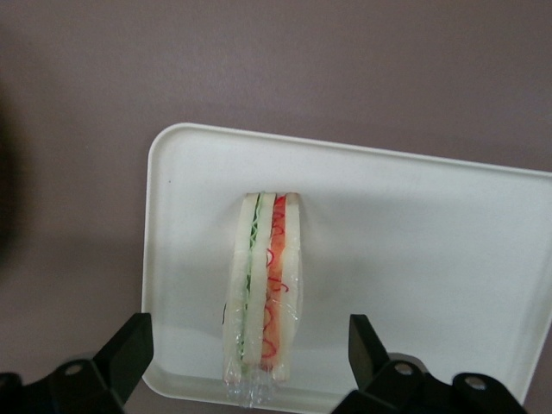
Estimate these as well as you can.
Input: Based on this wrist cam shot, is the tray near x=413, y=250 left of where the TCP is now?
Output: no
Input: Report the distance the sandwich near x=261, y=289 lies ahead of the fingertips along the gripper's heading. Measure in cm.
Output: 7.3
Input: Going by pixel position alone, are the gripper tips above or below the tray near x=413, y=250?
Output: below
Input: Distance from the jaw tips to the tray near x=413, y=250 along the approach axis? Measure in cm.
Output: 14.3
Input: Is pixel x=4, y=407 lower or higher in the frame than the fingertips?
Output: lower
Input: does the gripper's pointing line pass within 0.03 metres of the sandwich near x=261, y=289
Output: yes
